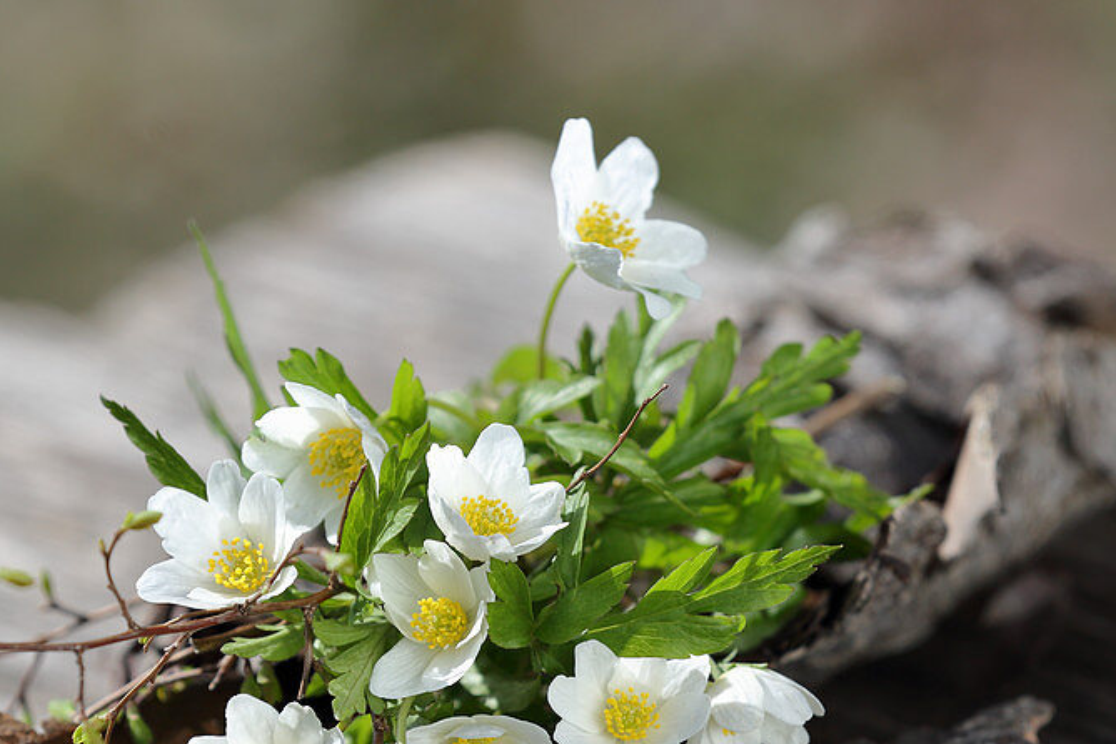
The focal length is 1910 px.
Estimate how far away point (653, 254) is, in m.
0.324
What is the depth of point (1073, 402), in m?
0.386
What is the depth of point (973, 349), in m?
0.427
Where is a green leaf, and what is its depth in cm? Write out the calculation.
Pixel: (706, 603)
Edge pixels: (591, 638), (833, 547)
Size in the image = sqrt((833 - 591)**2 + (638 - 547)**2) = 259 px
True size ~ 4.1 cm
Depth = focal length * true size / size in the image = 1910 * 4.1 / 259 = 30.2 cm
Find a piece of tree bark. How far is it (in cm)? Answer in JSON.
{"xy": [945, 426], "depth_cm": 41.4}
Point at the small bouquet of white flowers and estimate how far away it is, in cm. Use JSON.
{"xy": [426, 616], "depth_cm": 29.6}
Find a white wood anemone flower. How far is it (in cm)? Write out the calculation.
Pixel: (621, 221)
Edge pixels: (566, 122), (671, 309)
Size in the image = sqrt((671 - 566)**2 + (309 - 122)**2) = 214 px
True size ~ 3.6 cm
Depth = focal length * true size / size in the image = 1910 * 3.6 / 214 = 32.1 cm
